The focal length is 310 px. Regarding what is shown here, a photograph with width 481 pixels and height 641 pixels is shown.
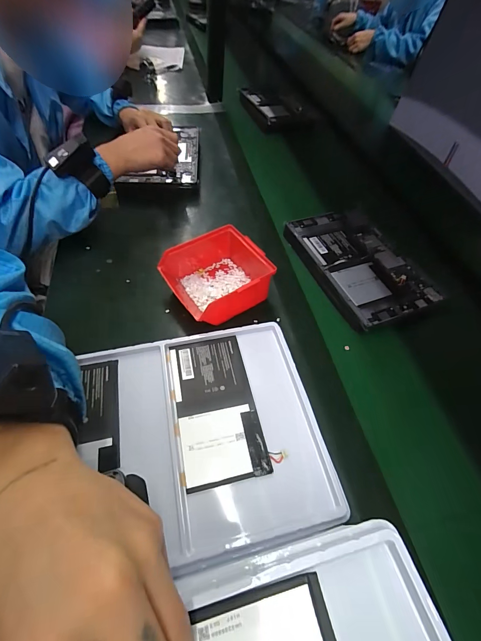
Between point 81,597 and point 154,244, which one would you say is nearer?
point 81,597

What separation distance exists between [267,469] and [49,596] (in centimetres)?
24.4

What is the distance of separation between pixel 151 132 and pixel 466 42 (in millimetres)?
558

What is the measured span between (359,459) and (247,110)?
971mm

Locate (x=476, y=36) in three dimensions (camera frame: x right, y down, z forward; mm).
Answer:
(386, -465, 501)

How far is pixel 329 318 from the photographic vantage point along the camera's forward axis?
0.477 metres

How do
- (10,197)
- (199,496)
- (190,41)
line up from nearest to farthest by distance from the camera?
(199,496)
(10,197)
(190,41)

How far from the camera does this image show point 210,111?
2.984 ft

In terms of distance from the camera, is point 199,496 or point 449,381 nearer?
point 199,496

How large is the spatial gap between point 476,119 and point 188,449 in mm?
803

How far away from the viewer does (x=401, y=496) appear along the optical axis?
33.0cm

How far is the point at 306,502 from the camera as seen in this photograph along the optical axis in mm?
306

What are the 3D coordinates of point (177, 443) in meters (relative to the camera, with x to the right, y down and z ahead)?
(-0.069, 0.136, 0.338)

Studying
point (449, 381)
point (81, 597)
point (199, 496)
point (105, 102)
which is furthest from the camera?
point (105, 102)

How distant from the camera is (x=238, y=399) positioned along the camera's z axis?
0.369 metres

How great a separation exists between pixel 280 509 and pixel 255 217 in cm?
49.6

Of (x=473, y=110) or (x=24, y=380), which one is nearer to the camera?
(x=24, y=380)

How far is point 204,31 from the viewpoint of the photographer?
158.0 cm

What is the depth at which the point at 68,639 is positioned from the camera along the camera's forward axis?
10.3 cm

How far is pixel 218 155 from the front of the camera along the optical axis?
73.5 centimetres

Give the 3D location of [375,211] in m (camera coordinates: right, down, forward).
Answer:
(0.341, -0.276, 0.771)

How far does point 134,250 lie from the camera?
1.800ft

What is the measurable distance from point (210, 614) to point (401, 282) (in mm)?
486
